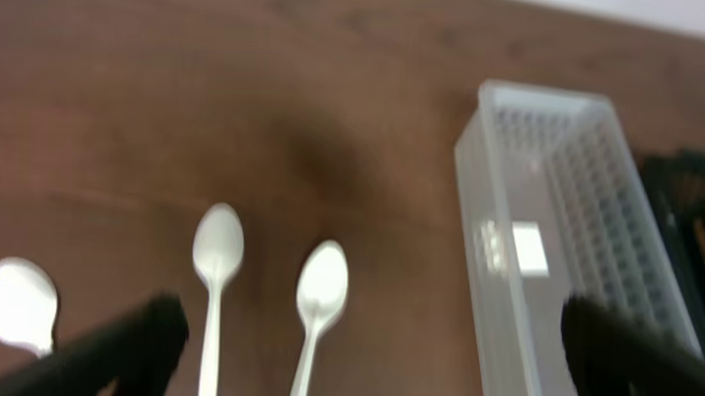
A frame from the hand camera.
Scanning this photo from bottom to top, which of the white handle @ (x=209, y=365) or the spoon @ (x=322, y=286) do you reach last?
the spoon
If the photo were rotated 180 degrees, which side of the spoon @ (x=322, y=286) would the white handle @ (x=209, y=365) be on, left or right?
right
